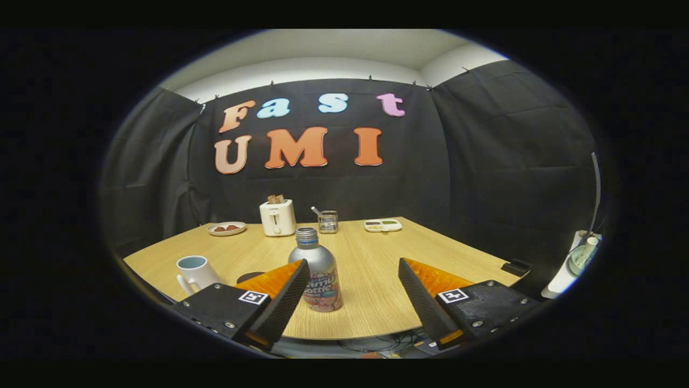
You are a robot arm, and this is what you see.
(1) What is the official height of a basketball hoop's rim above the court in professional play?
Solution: The rim of a basketball hoop is officially 10 feet, or about 3.05 metres, above the court.
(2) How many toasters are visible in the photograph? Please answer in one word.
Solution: One
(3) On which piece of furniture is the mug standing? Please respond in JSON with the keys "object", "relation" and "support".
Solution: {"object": "mug", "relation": "on", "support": "table"}
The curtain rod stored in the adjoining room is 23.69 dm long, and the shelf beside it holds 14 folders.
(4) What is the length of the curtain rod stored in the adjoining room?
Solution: The curtain rod is 23.69 dm long.
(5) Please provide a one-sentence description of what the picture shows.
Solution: A fisheye view shows two gripper fingers in front of a wooden table holding a metallic bottle, a mug, a toaster and other items, with colourful letters on a black curtain behind it.
(6) how far apart the white tray near (382, 225) and the spot at pixel (449, 203)
(Unit: inches) Format: JSON
Solution: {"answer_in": 21.5}
(7) Quick one: the spot at pixel (322, 135) nearer the lens than the white tray near (382, 225)? Format: JSON
Solution: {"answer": false}
